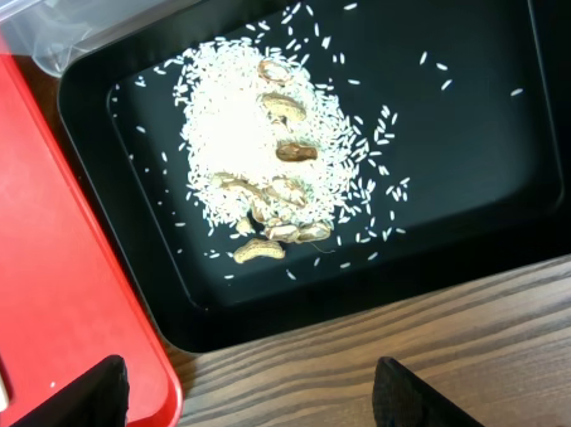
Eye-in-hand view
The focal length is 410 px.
[request] How much should the hand move in the plane at right angles to the fingers to point right at the black tray at [507, 151], in mm? Answer in a sentence.
[reply] Jog 150 millimeters to the right and 12 millimeters up.
[request] Which way is the red tray at [64, 252], left or right of the gripper jaws? Tell me briefly.
[reply] Easy: left.
[request] What forward advance puts the fingertips level with the red tray at [64, 252], in mm? Tell me briefly.
[reply] 183 millimeters in the pointing direction.
